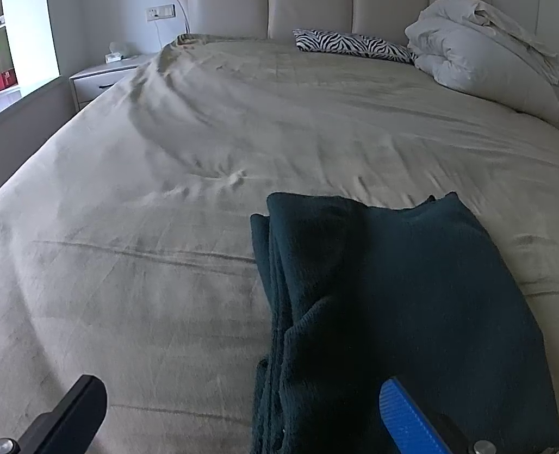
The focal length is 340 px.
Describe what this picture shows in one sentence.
A dark teal piece of fabric lies folded on a bed with a pale sheet, with bunched white bedding and a zebra-print item near the headboard and two gripper fingers at the bottom edge.

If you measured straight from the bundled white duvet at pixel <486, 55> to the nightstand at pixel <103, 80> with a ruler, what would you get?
1.94 meters

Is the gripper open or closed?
The gripper is open, with its two fingers spread well apart.

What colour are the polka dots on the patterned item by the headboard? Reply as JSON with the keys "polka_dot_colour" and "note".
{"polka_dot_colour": null, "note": "The patterned item by the headboard has black and white zebra stripes, not polka dots."}

